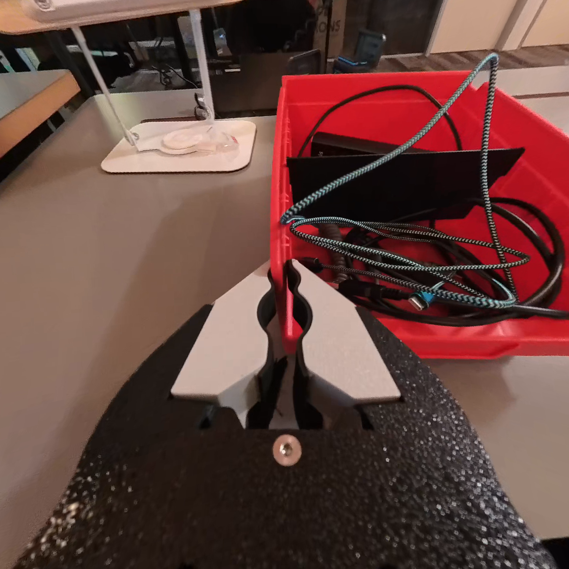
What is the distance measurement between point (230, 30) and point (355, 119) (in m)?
1.94

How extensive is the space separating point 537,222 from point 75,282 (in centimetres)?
41.7

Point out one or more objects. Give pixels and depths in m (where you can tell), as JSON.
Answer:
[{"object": "red bin", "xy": [431, 341], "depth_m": 0.139}, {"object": "black box", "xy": [345, 144], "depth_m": 0.270}, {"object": "teal braided cable", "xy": [385, 160]}, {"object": "black divider", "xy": [400, 178], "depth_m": 0.210}]

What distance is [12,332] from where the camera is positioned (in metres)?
0.21

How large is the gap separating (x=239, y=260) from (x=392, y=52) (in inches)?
170.79

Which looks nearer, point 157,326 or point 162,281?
point 157,326

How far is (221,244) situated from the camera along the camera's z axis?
264mm

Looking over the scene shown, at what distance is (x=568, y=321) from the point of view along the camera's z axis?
14.4cm

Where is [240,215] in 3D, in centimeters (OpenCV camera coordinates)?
(-5.4, -8.5, 29.2)

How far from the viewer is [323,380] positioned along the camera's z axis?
68mm

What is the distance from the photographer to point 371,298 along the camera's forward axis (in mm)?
182

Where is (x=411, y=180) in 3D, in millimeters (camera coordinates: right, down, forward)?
(113, -92, 212)

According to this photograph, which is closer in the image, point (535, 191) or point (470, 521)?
point (470, 521)

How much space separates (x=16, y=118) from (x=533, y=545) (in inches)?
25.76

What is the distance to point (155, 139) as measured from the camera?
0.40 metres

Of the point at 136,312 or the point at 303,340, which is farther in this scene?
the point at 136,312

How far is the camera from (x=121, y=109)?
0.49 meters

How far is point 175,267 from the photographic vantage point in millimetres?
246
